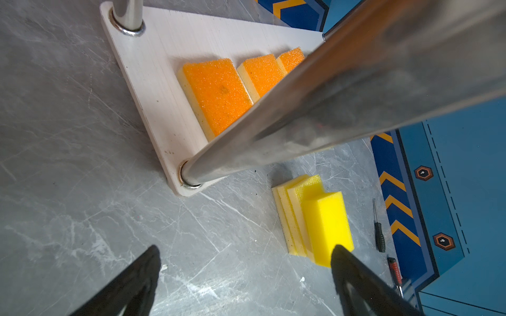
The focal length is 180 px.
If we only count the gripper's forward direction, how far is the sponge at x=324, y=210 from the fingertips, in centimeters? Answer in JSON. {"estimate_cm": 13.6}
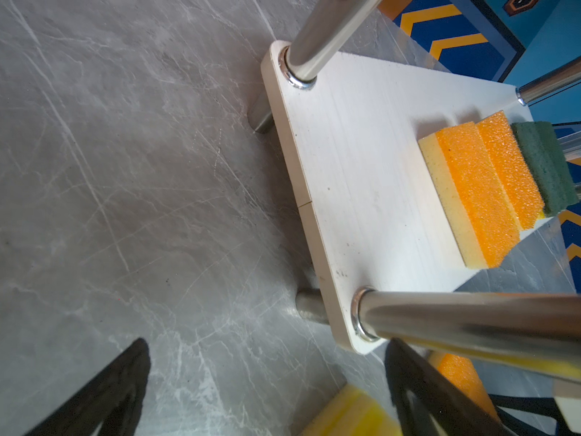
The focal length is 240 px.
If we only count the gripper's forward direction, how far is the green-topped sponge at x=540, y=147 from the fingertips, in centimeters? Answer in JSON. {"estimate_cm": 24.9}
